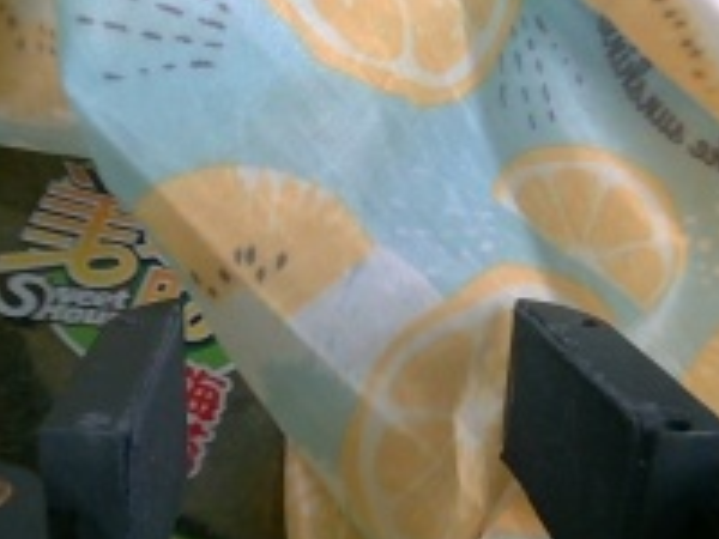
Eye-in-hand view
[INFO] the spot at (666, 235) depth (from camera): 11.5 centimetres.
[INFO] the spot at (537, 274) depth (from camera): 10.2 centimetres.
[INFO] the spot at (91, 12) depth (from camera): 8.6 centimetres.
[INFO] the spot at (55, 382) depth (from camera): 13.4 centimetres.
